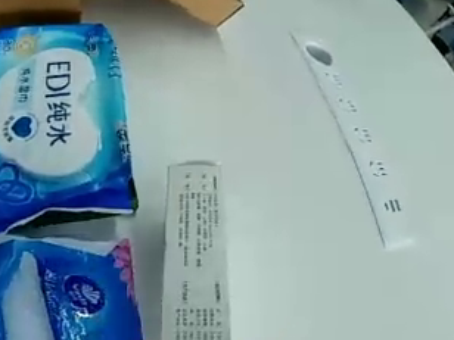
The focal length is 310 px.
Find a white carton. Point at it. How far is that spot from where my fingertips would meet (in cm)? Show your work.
Where the fingertips would meet: at (222, 328), depth ≈ 12.8 cm
White carton: at (195, 303), depth ≈ 12.0 cm
Ahead = object depth − fingertip depth = 12.0 − 12.8 = -0.8 cm
Right of the fingertips ≈ -1.2 cm
Down from the fingertips ≈ -1.4 cm
Straight-line distance = √(ahead² + right² + down²) = √((-0.8)² + (-1.2)² + (-1.4)²) = 2.0 cm
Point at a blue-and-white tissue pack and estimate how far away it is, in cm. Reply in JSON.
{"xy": [42, 137], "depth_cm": 16.9}
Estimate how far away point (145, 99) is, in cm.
24.4
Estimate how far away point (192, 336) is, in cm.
11.2
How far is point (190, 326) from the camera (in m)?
0.115
